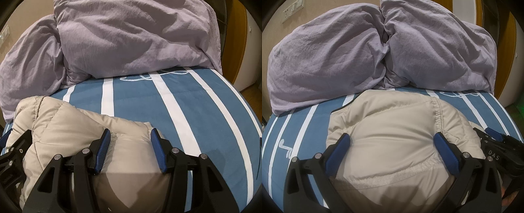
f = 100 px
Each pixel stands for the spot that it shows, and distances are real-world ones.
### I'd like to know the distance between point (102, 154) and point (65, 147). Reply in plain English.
Around 4.9 centimetres.

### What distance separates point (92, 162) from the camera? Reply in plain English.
About 6.6 centimetres.

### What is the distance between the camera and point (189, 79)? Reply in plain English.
Point (189, 79) sits about 24.6 centimetres away.

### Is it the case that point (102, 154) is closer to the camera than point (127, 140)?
yes

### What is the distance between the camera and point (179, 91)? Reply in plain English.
I'd estimate 21.8 centimetres.

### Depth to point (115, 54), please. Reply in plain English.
Maybe 22.8 centimetres.

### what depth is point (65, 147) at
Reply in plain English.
The depth is 9.0 centimetres.

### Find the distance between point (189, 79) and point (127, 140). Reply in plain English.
It comes to 24.4 centimetres.

